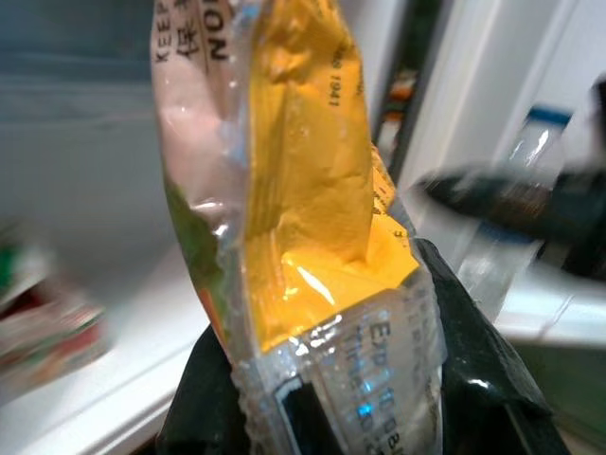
If I'm looking through this camera, how far away is the point at (457, 134)? Reply in plain English.

Somewhere near 13.3in.

Can you tell how far the point at (462, 67) is from the camera? Reply in plain English.

12.7in or so.

What's the camera depth reading for the point at (26, 327)? Reply in plain English.

It's 10.4in away.

Which one is farther, camera-wise: the point at (355, 308) or the point at (33, 323)? Reply in plain English.

The point at (33, 323), it's more distant.

I want to know how far the point at (81, 391) is from the camera. Reply in plain English.

It's about 11.0in away.

In three-dimensional space, how far apart are the point at (33, 323) and the point at (416, 20)? Reply in plain English.

About 15.1in apart.

Are the camera and the point at (416, 20) separated by more than 33in?

no

Calculate the distance from the point at (355, 308) to the point at (457, 134). Reply in plain English.

Roughly 12.8in.

